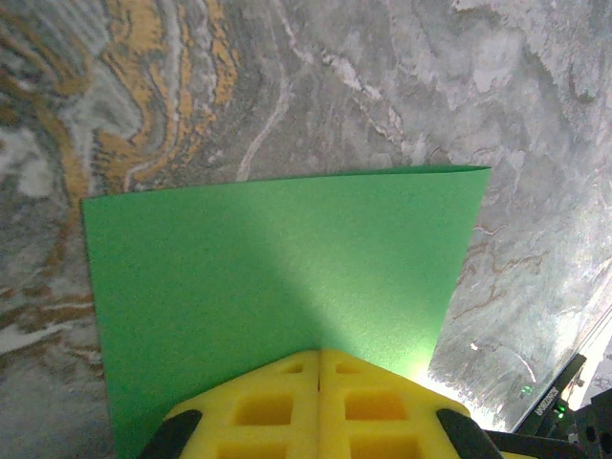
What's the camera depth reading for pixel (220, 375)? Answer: Maybe 7.3 centimetres.
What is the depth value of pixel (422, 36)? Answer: Somewhere near 7.8 centimetres.
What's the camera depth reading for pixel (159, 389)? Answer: Its depth is about 6.5 centimetres.
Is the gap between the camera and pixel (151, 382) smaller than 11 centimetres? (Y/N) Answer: Y
